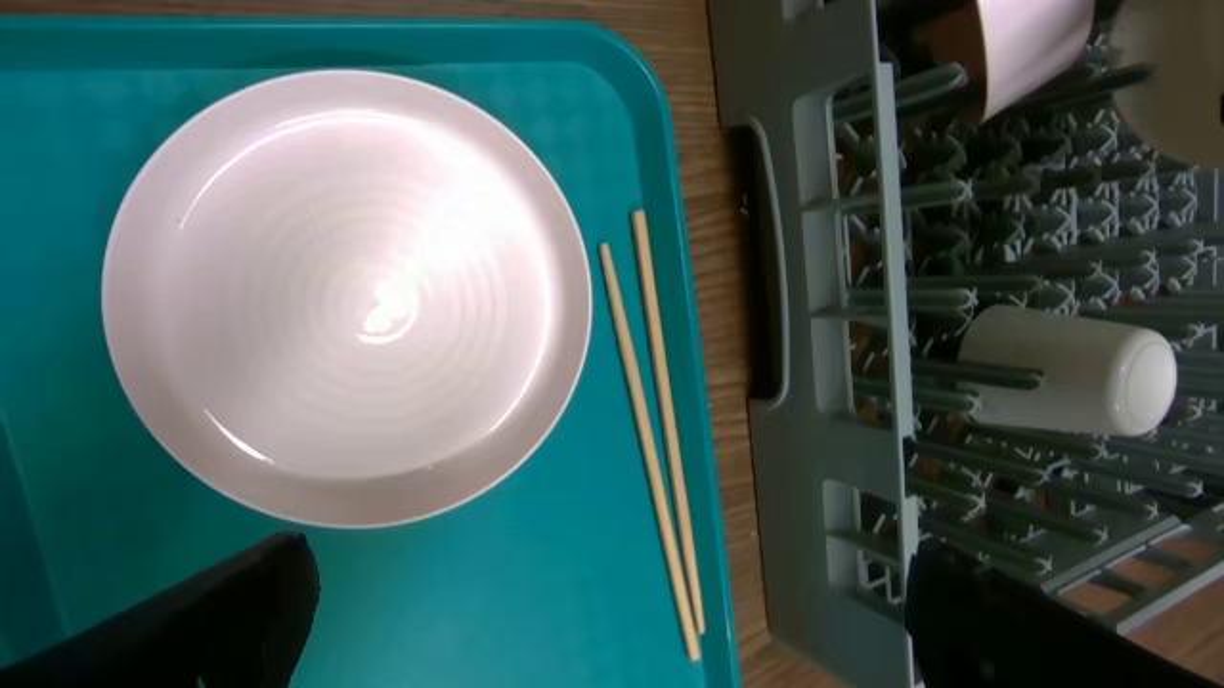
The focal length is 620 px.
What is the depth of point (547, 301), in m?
0.29
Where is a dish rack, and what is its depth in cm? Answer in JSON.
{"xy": [920, 222], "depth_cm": 38.7}
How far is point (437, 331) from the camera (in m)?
0.28
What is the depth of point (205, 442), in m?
0.24
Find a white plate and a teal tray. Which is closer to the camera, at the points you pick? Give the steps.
White plate: at (347, 276), depth: about 26.0 cm
Teal tray: at (507, 593), depth: about 30.6 cm
Compare the depths: 26.0 < 30.6
Closer: white plate
